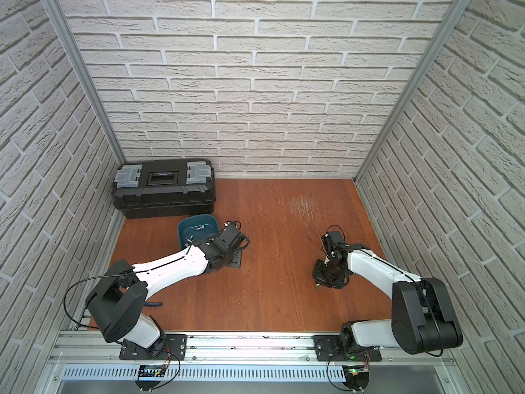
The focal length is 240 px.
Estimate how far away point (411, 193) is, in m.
0.901
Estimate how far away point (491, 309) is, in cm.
62.2
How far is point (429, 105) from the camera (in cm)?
82.3
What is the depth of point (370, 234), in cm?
102.5
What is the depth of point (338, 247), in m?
0.678
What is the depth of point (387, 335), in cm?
52.8
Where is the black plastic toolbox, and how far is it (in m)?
(160, 187), 0.953 m
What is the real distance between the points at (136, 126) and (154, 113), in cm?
11.4
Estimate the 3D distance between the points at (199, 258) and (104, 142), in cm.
76.3
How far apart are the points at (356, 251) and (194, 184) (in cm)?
63.2
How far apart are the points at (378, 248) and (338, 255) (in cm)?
44.5
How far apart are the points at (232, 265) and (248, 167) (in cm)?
59.7
